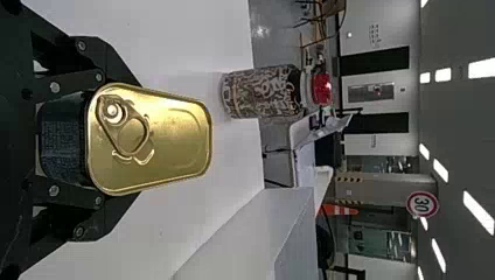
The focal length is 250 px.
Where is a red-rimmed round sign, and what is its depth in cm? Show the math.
Position in the image: (423, 205)
Opposite edges: (422, 191), (422, 216)
Apparent span = 216 - 191 = 25 px
Physical span ≈ 41.6 cm
Depth = focal length × physical span / apparent span = 250 × 41.6 / 25 = 416.0 cm
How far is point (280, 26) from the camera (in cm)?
332.2
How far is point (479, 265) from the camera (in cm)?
403.9
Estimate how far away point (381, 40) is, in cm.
712.5
